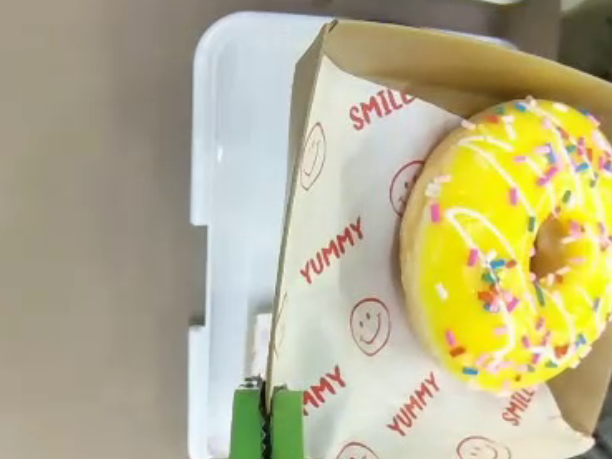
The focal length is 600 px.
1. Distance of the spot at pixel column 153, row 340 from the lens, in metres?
It's roughly 0.553m from the lens.
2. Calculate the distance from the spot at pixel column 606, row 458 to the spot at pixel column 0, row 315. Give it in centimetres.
That's roughly 132.5cm.
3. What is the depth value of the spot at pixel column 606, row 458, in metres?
Depth: 1.241m.
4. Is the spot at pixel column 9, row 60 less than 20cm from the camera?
No
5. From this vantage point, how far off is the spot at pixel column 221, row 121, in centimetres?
Its depth is about 49.7cm.
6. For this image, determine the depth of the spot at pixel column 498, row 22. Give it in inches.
Looks like 20.3in.
